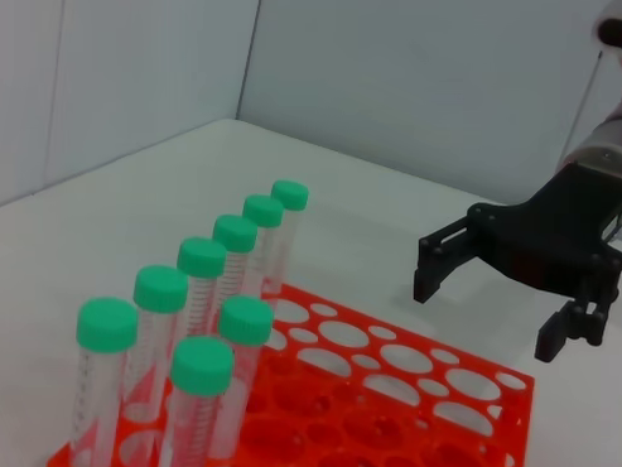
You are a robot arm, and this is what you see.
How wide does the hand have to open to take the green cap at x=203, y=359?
2.1 cm
